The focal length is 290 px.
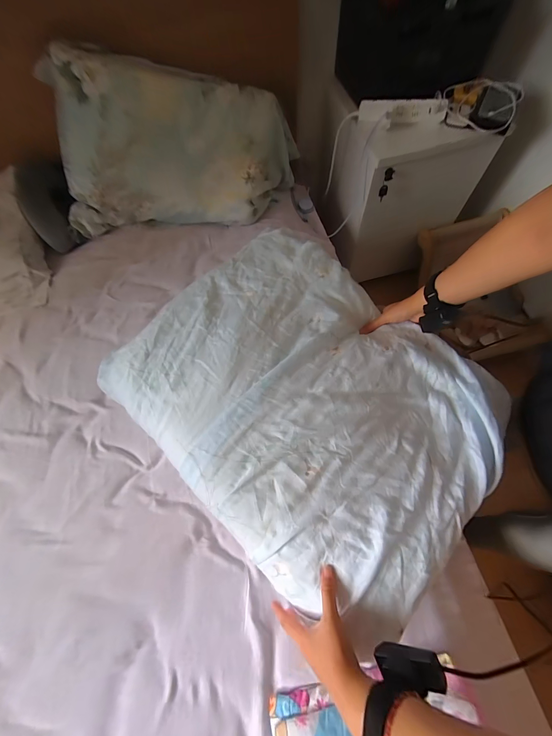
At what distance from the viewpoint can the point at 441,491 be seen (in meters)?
0.443

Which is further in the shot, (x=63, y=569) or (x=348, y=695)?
(x=63, y=569)

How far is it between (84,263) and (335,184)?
34.11 inches

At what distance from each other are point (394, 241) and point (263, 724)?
131.6cm

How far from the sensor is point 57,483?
2.168ft

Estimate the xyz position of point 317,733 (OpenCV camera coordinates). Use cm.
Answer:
(6.4, 55.9, 44.2)

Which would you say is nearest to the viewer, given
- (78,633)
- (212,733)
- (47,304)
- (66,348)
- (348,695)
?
(348,695)

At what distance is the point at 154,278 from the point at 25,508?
666 mm

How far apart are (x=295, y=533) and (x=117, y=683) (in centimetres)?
45.5

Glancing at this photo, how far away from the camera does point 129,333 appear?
79.7cm

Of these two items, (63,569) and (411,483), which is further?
(63,569)

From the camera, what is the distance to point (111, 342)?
2.647ft

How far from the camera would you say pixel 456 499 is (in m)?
0.438

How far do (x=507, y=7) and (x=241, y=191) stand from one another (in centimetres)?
79.2

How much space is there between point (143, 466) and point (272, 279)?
1.676ft

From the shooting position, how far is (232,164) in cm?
87.8

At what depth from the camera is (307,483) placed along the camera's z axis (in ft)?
1.451

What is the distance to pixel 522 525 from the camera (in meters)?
0.661

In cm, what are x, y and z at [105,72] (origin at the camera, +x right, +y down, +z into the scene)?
(-46.1, -79.9, 78.3)

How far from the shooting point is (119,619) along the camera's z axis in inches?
21.74

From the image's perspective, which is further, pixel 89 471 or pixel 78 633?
pixel 89 471

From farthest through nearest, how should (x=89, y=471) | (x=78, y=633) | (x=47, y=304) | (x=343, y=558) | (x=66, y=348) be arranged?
(x=47, y=304) → (x=66, y=348) → (x=89, y=471) → (x=78, y=633) → (x=343, y=558)

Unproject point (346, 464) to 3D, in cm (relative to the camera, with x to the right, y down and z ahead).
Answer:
(11.0, 15.1, 45.4)
